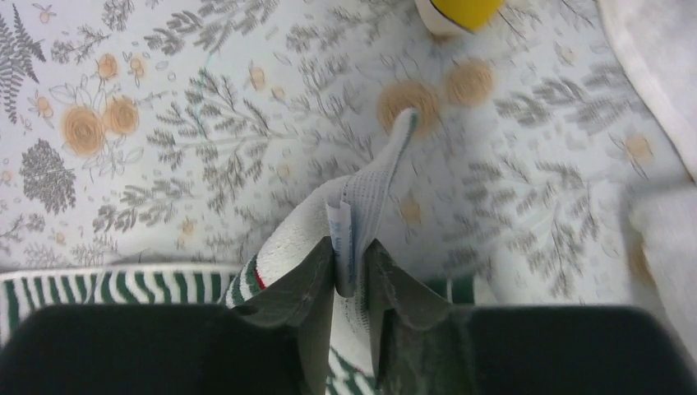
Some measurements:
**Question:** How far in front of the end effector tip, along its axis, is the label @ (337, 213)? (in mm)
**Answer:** 8 mm.

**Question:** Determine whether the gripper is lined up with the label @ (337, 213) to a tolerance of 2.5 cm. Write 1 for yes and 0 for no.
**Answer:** 1

